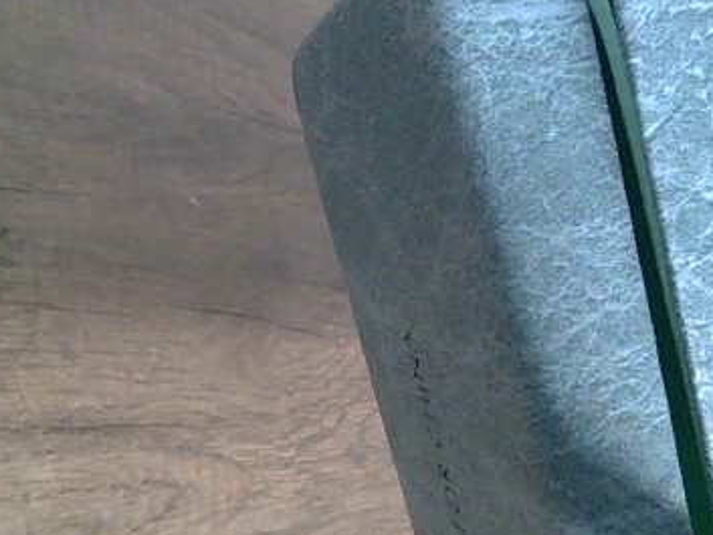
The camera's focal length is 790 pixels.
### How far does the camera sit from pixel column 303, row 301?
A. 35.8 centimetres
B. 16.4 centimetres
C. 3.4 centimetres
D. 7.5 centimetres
A.

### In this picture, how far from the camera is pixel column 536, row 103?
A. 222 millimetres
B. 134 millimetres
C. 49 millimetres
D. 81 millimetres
D.

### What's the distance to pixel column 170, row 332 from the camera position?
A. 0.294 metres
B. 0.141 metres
A.

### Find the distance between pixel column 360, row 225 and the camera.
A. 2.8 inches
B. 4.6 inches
B.

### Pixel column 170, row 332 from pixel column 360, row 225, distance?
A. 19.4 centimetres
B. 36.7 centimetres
A.

